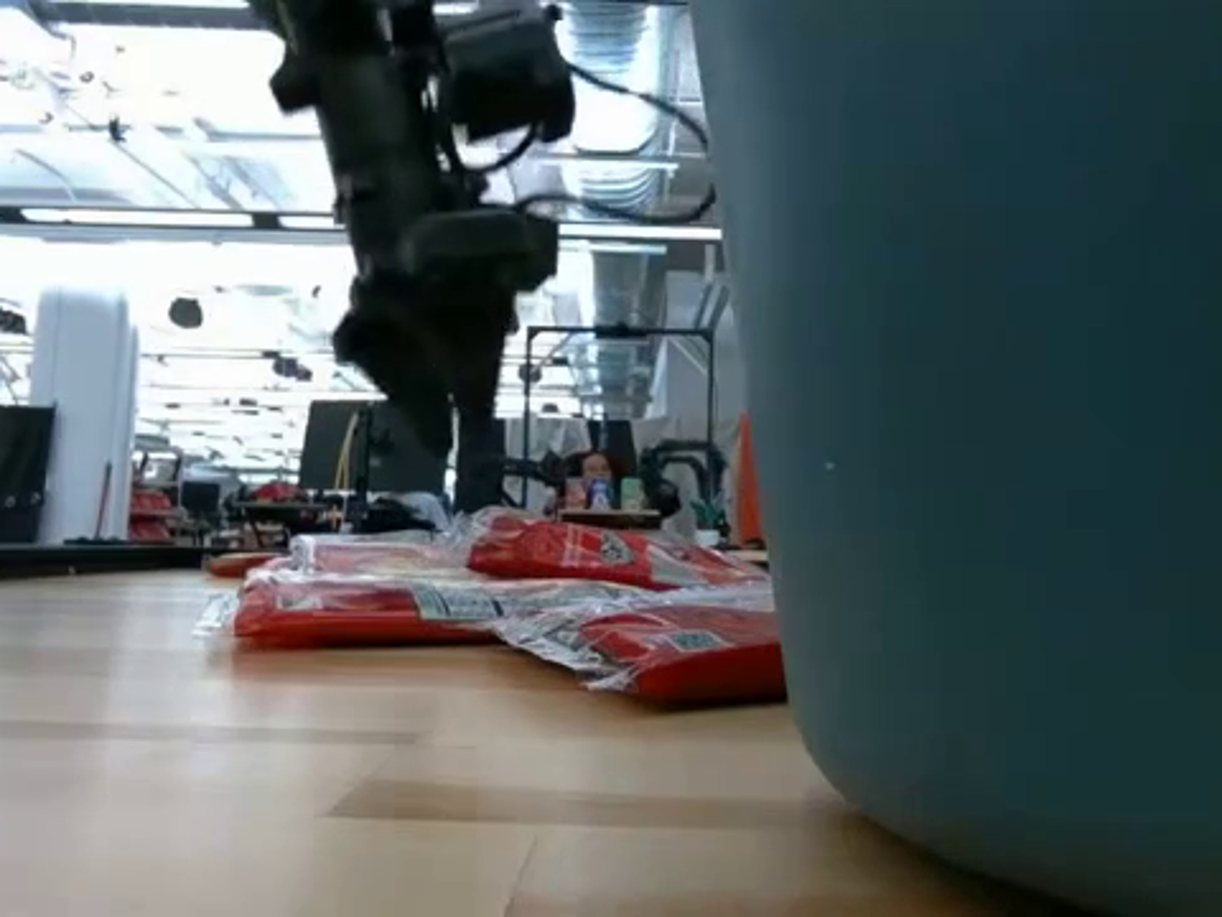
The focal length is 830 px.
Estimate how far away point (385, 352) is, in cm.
46.2
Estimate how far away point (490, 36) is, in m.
0.442
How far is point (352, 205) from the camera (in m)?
0.426
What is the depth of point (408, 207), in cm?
41.9
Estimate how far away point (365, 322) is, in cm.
46.7
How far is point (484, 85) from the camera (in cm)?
43.5
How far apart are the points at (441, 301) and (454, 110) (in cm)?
12.2
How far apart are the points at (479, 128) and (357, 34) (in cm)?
8.1
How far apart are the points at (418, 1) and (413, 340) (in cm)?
17.3
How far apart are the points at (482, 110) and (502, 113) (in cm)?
1.1
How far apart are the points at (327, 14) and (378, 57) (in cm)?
3.3
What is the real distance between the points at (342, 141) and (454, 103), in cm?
6.1
